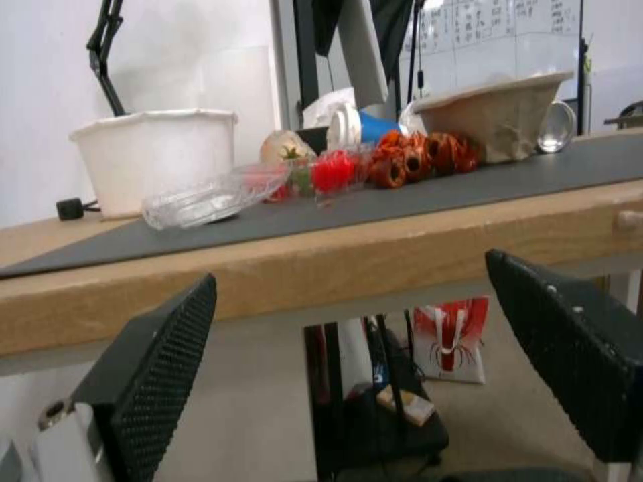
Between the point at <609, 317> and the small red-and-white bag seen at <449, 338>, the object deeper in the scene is the small red-and-white bag seen at <449, 338>.
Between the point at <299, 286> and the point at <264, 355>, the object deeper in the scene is the point at <264, 355>.
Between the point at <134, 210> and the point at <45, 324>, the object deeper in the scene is the point at <134, 210>.
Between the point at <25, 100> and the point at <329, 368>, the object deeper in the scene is the point at <329, 368>.
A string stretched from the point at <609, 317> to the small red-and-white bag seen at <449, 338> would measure 140 centimetres.
